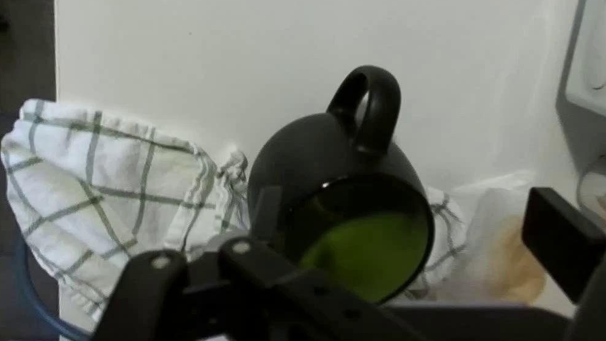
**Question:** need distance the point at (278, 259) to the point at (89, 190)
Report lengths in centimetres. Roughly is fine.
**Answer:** 23 centimetres or so.

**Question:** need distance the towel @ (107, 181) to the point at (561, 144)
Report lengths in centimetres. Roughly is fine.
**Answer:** 35 centimetres or so.

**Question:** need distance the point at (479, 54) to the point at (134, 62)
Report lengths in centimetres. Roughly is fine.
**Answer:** 24 centimetres or so.

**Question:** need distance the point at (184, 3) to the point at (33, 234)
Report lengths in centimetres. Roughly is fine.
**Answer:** 18 centimetres or so.

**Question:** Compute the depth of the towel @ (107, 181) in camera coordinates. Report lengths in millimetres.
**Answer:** About 297 millimetres from the camera.

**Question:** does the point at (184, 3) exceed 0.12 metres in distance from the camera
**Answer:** yes

